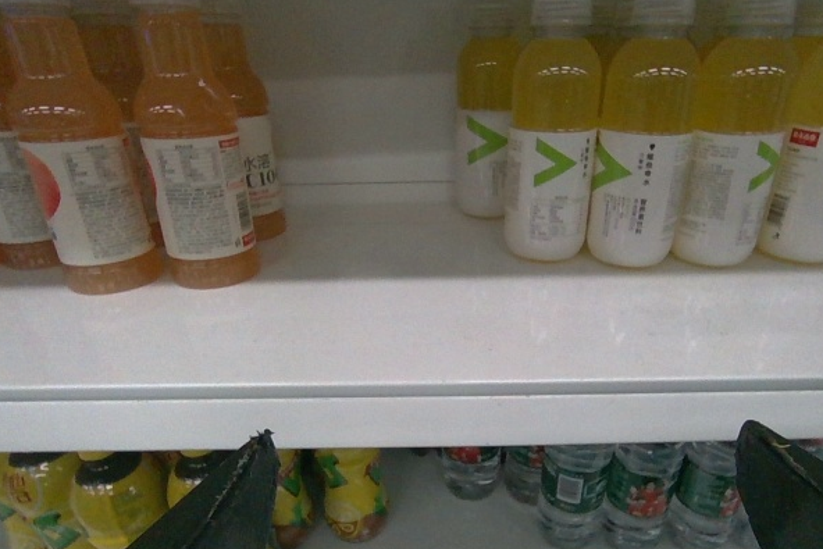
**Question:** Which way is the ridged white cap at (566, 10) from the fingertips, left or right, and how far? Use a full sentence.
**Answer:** The horizontal offset in the image from the tool tip to the ridged white cap at (566, 10) is 69 mm to the right.

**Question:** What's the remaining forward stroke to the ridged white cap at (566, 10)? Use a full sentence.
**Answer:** The ridged white cap at (566, 10) lies ahead of the gripper tips, along the gripper axis, by 357 mm.

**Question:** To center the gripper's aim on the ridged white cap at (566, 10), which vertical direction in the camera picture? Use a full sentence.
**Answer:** As shown by the wrist cam, the gripper reaches the ridged white cap at (566, 10) in aim by moving up.

